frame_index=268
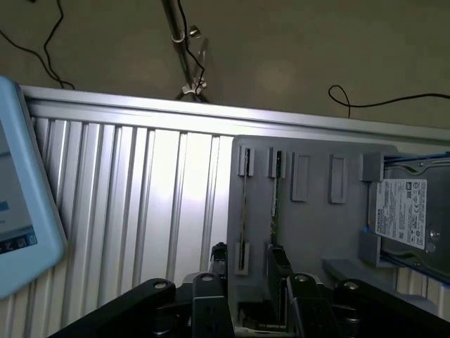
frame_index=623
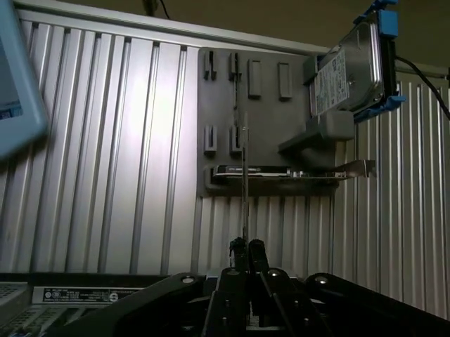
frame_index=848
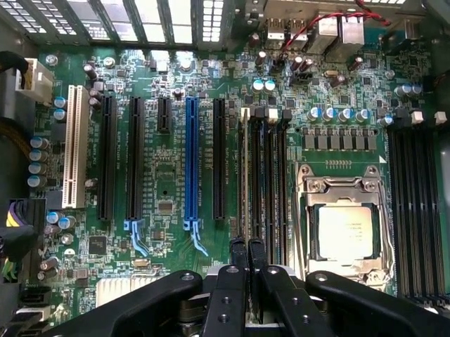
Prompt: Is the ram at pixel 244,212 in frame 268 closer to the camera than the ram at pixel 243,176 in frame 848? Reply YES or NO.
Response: NO

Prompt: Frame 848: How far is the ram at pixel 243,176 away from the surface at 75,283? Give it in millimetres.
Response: 143 millimeters

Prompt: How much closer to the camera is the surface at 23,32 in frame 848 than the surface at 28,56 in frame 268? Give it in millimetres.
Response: 951 millimeters

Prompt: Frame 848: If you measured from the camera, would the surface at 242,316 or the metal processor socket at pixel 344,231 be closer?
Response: the surface at 242,316

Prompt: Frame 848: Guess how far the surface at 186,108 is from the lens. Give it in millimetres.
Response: 205 millimeters

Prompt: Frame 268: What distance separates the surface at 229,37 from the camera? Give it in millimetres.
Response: 1183 millimeters

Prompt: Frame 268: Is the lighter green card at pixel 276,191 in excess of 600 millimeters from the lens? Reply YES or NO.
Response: NO

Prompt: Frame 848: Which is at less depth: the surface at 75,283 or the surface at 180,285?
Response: the surface at 180,285

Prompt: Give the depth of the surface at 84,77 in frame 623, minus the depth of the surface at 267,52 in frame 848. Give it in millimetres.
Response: 147 millimeters

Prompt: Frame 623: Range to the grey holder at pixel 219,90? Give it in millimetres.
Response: 390 millimeters

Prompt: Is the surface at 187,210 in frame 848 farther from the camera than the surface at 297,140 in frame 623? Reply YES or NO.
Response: NO

